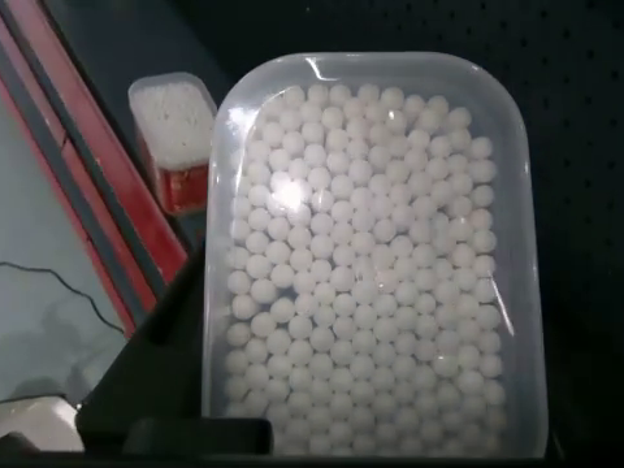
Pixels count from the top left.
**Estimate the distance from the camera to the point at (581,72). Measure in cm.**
around 33.2 cm

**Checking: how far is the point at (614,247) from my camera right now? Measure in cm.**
around 35.7 cm

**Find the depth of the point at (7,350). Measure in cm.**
around 113.4 cm

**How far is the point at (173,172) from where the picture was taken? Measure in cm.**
around 31.5 cm

